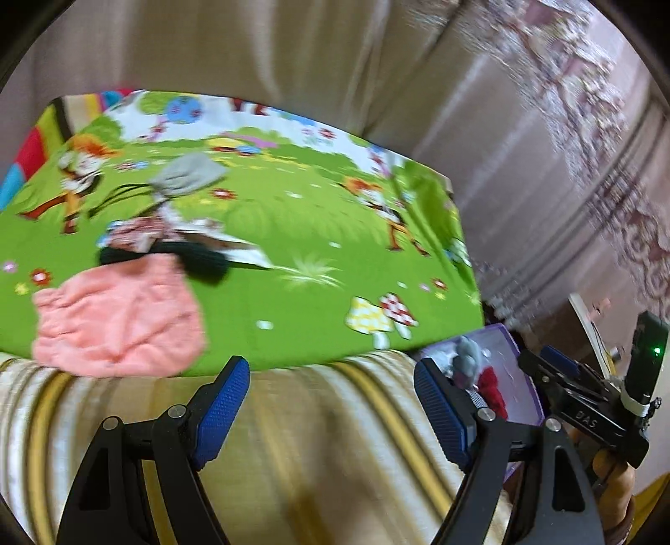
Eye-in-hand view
- distance from camera to the surface at x=537, y=278 in cm? Answer in a sentence.
- The distance between the lens and the surface at x=537, y=278 is 132.7 centimeters.
- distance from camera to the striped cushion at x=314, y=461 in cm? Answer in a sentence.
- The distance between the lens and the striped cushion at x=314, y=461 is 12.4 centimeters.
- distance from camera to the green play mat at x=293, y=235 in cm? Answer in a sentence.
- The distance between the lens and the green play mat at x=293, y=235 is 35.5 centimeters.
- distance from camera to the salmon-pink cloth at x=117, y=315 in cm? Answer in a sentence.
- The distance between the lens and the salmon-pink cloth at x=117, y=315 is 17.2 centimeters.
- distance from camera to the surface at x=496, y=356 in cm? Answer in a sentence.
- The distance between the lens and the surface at x=496, y=356 is 47.4 centimeters.
- distance from camera to the surface at x=389, y=499 in cm? Answer in a sentence.
- The distance between the lens and the surface at x=389, y=499 is 11.1 centimeters.
- Is the surface at x=322, y=160 nearer than 40 centimeters to the camera or not? Reply YES or NO.
- NO
